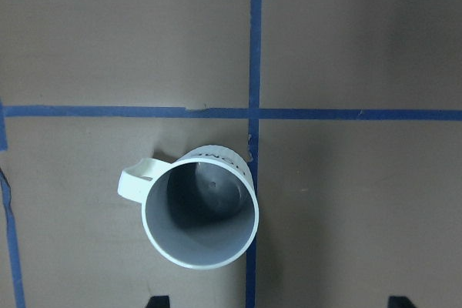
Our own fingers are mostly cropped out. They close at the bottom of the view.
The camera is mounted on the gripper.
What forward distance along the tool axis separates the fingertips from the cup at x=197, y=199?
19.2 centimetres.
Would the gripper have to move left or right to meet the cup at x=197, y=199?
Left.
